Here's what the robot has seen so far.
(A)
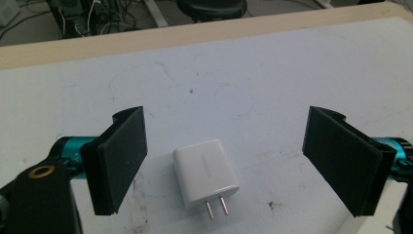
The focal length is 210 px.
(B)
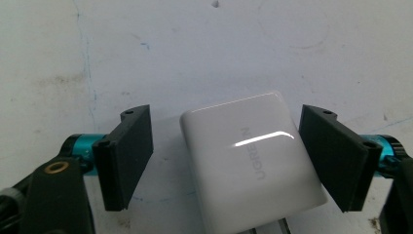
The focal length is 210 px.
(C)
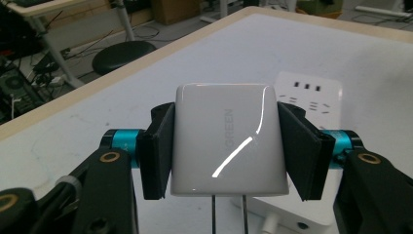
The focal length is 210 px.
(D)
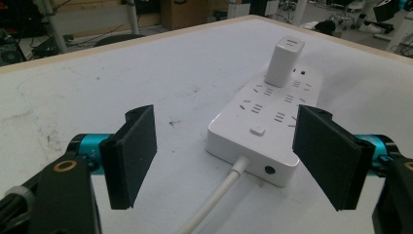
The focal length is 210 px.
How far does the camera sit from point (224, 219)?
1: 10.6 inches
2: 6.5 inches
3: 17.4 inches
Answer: 2: 6.5 inches
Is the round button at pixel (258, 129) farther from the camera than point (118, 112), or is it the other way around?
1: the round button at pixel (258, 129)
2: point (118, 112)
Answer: 2: point (118, 112)
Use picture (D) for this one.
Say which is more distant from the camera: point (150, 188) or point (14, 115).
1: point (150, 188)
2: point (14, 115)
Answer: 2: point (14, 115)
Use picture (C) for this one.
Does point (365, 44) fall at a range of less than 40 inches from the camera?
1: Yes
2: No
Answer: 1: Yes
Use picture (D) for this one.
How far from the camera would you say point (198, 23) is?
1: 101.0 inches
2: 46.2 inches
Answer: 1: 101.0 inches
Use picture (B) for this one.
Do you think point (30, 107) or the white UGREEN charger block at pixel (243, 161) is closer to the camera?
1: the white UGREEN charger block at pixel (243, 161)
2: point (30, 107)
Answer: 1: the white UGREEN charger block at pixel (243, 161)
